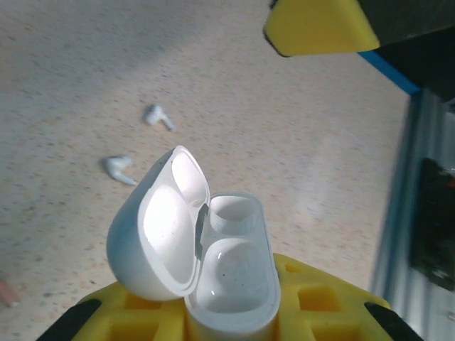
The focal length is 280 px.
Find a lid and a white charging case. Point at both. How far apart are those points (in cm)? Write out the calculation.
Lid: at (153, 236), depth: about 5.4 cm
White charging case: at (180, 241), depth: about 6.3 cm
Difference in the image plane: about 0.5 cm
Depth difference = 6.3 - 5.4 = 0.9 cm
Total distance = sqrt(difference in the image plane^2 + depth difference^2) = sqrt(0.5^2 + 0.9^2) = 1.0 cm
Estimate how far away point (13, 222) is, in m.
0.206
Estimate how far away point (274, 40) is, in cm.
10.6
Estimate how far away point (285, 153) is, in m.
0.340
